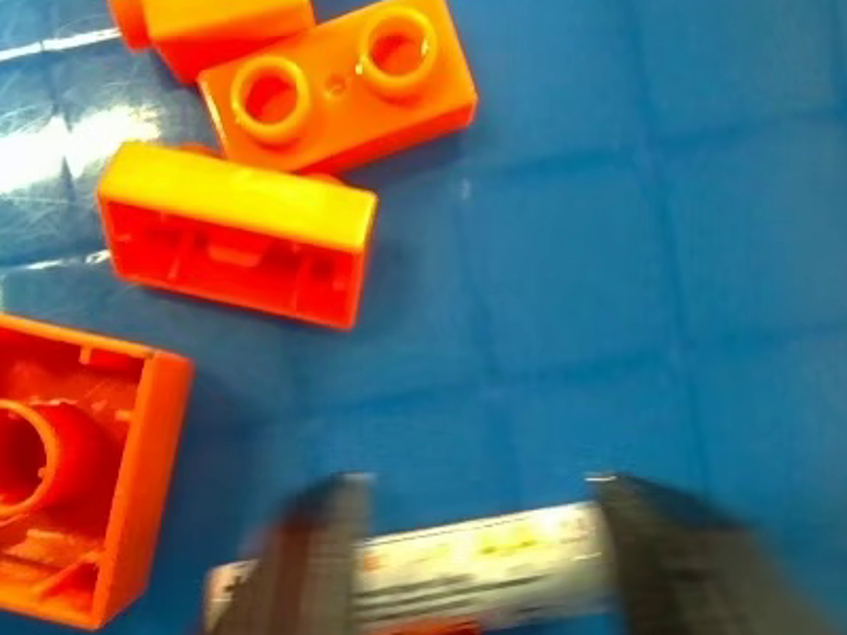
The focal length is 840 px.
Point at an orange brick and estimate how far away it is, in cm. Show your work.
Location: (371, 83)
Edges: (221, 138), (460, 50)
Size in the image = √((460 − 221)² + (138 − 50)²) = 255 px
Real size ≈ 3.4 cm
Depth = focal length × real size ÷ size in the image = 840 × 3.4 ÷ 255 = 11.2 cm
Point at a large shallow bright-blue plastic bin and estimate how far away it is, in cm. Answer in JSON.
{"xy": [718, 257], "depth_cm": 12.1}
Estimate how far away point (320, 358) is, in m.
0.121
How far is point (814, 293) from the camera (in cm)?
12.1
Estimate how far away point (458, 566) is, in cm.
10.6
